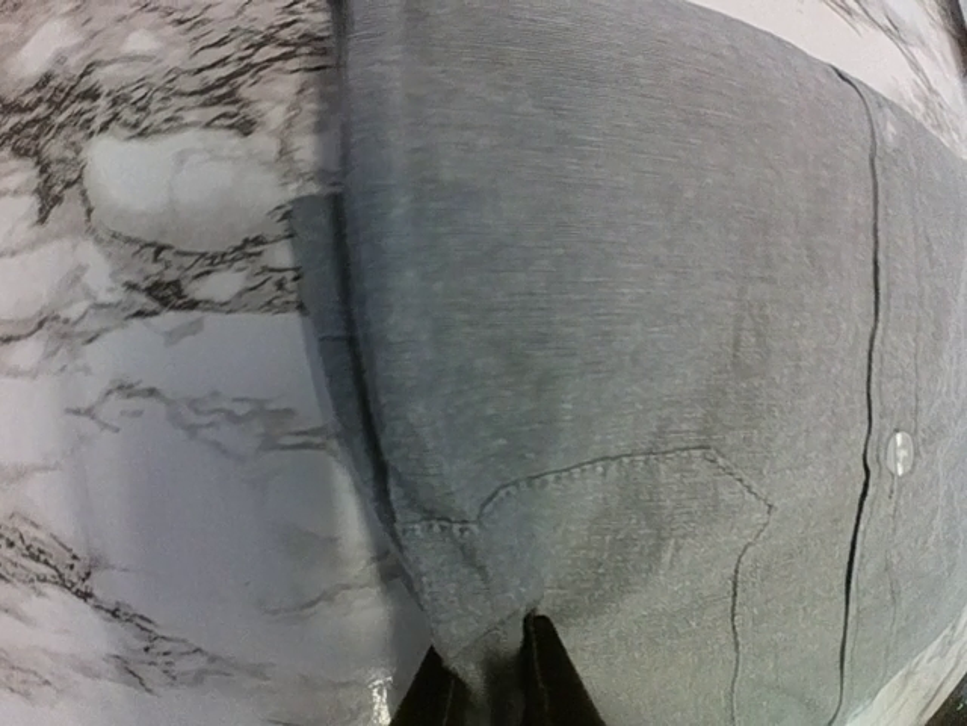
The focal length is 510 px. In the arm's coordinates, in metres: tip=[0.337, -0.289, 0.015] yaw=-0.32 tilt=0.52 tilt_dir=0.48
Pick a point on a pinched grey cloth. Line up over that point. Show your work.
Pinched grey cloth: pixel (636, 288)
Spot straight below the gripper: (489, 627)
Offset right in the picture ~ 0.038 m
Offset up in the picture ~ 0.070 m
Picture right, in the arm's axes = (cos(yaw), sin(yaw)) = (cos(-0.32), sin(-0.32)) = (0.949, -0.315)
Picture up, in the arm's axes = (-sin(yaw), cos(yaw)) = (0.315, 0.949)
Move = offset right * picture right + offset up * picture up = 0.038 * (0.949, -0.315) + 0.070 * (0.315, 0.949) = (0.058, 0.054) m
Goal = tip + move = (0.337, -0.289) + (0.058, 0.054) = (0.395, -0.235) m
Distance to move = sqrt(0.058**2 + 0.054**2) = 0.079 m
Lined up before the move (within 0.02 m)? 0.079 >= 0.02, so no
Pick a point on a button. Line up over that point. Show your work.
Button: pixel (895, 468)
Spot straight below the gripper: (489, 627)
Offset right in the picture ~ 0.158 m
Offset up in the picture ~ 0.012 m
Picture right, in the arm's axes = (cos(yaw), sin(yaw)) = (cos(-0.32), sin(-0.32)) = (0.949, -0.315)
Picture up, in the arm's axes = (-sin(yaw), cos(yaw)) = (0.315, 0.949)
Move = offset right * picture right + offset up * picture up = 0.158 * (0.949, -0.315) + 0.012 * (0.315, 0.949) = (0.154, -0.038) m
Goal = tip + move = (0.337, -0.289) + (0.154, -0.038) = (0.491, -0.327) m
Distance to move = sqrt(0.154**2 + (-0.038)**2) = 0.159 m
Lined up before the move (within 0.02 m)? 0.159 >= 0.02, so no
